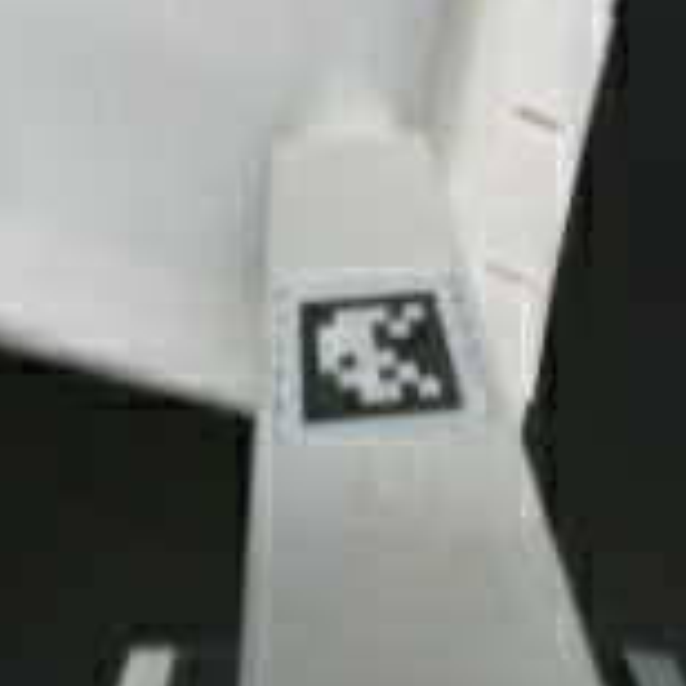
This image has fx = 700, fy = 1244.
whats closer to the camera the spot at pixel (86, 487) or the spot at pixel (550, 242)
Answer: The spot at pixel (550, 242)
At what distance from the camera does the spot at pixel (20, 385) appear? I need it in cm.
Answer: Approx. 18.0 centimeters
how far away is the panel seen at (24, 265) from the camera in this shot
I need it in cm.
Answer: Approx. 15.7 centimeters
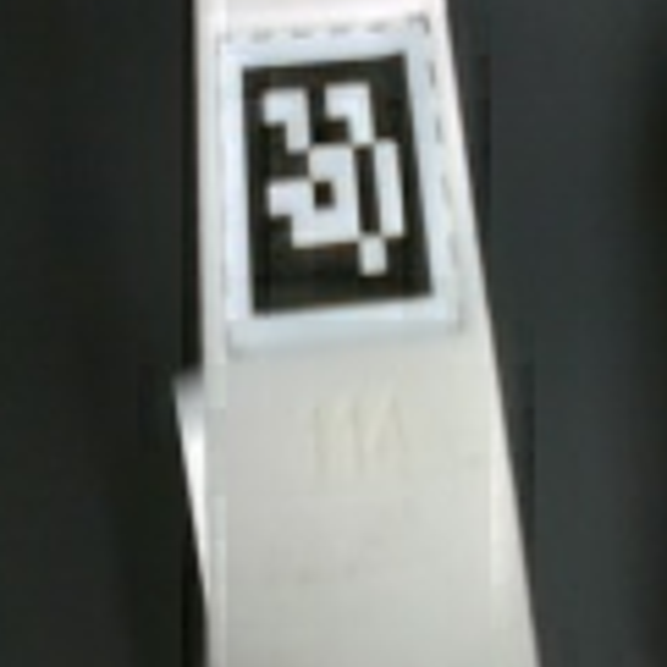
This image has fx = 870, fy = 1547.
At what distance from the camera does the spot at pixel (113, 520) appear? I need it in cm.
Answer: Approx. 23.2 centimeters
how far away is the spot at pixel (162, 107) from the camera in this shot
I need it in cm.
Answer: Approx. 22.9 centimeters
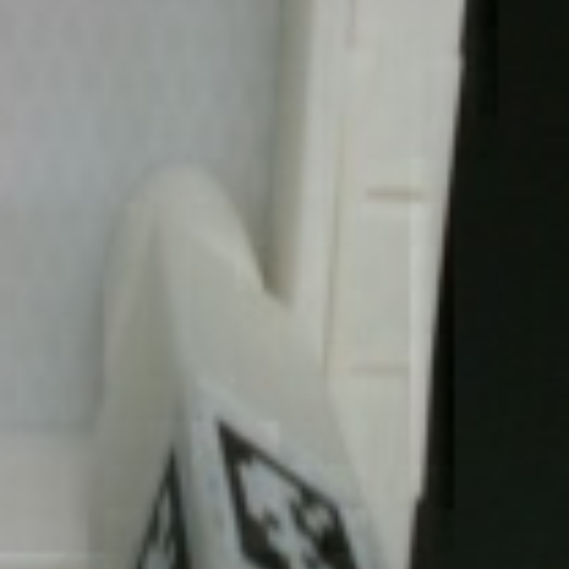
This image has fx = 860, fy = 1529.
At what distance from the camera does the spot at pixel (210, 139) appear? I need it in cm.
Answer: Approx. 18.3 centimeters
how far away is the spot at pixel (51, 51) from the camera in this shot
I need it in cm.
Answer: Approx. 17.2 centimeters
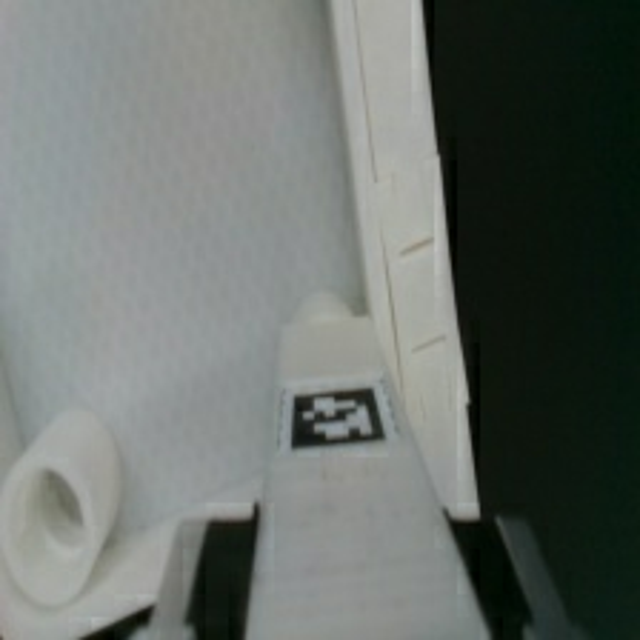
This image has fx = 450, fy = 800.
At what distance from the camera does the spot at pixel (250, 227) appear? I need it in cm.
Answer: Approx. 17.5 centimeters
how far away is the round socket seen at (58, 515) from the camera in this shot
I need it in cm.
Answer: Approx. 17.7 centimeters
